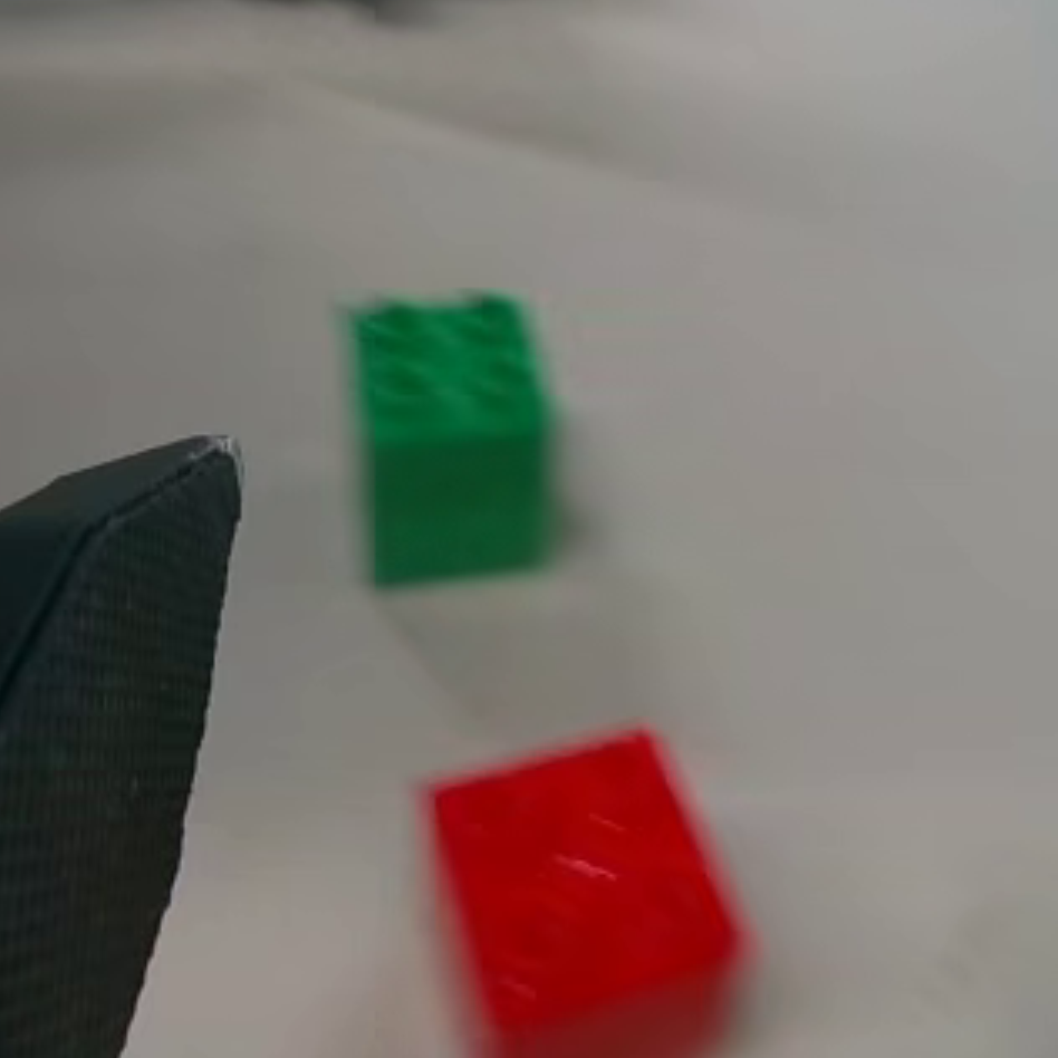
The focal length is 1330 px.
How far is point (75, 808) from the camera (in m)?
0.07
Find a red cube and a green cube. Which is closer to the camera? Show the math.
Red cube: pixel (594, 925), depth ≈ 14.1 cm
Green cube: pixel (450, 383), depth ≈ 20.6 cm
Comparison: 14.1 < 20.6
Closer: red cube
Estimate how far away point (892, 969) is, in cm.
17.1
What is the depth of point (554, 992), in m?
0.14
